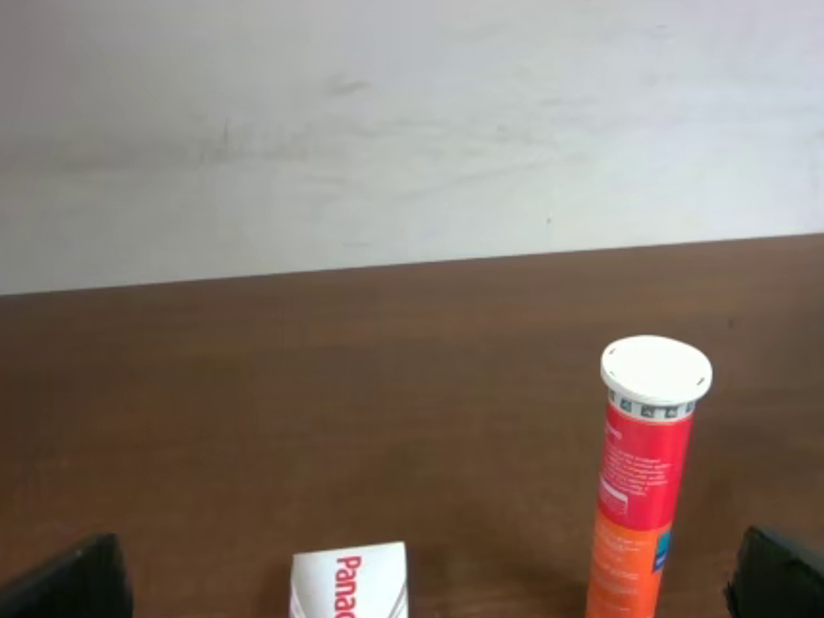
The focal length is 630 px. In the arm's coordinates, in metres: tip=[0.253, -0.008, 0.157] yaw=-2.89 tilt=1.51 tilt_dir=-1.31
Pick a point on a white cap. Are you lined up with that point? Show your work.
White cap: pixel (655, 368)
Spot straight below the gripper: below the image
Error right in the image ≈ 0.069 m
Error up in the image ≈ 0.104 m
Image right, in the arm's axes = (cos(yaw), sin(yaw)) = (cos(-2.89), sin(-2.89)) = (-0.969, -0.249)
Image up, in the arm's axes = (-sin(yaw), cos(yaw)) = (0.249, -0.969)
Move = error right × image right + error up × image up = 0.069 × (-0.969, -0.249) + 0.104 × (0.249, -0.969) = (-0.041, -0.118) m
Goal = tip + move = (0.253, -0.008) + (-0.041, -0.118) = (0.212, -0.126) m
Distance to move = √((-0.041)² + (-0.118)²) = 0.125 m
Lined up (within 0.02 m)? 0.125 ≥ 0.02, so no
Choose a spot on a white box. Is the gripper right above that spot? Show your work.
White box: pixel (347, 582)
Spot straight below the gripper: below the image
Error right in the image ≈ -0.045 m
Error up in the image ≈ 0.111 m
Image right, in the arm's axes = (cos(yaw), sin(yaw)) = (cos(-2.89), sin(-2.89)) = (-0.969, -0.249)
Image up, in the arm's axes = (-sin(yaw), cos(yaw)) = (0.249, -0.969)
Move = error right × image right + error up × image up = -0.045 × (-0.969, -0.249) + 0.111 × (0.249, -0.969) = (0.071, -0.096) m
Goal = tip + move = (0.253, -0.008) + (0.071, -0.096) = (0.324, -0.104) m
Distance to move = √(0.071² + (-0.096)²) = 0.119 m
Lined up (within 0.02 m)? 0.119 ≥ 0.02, so no
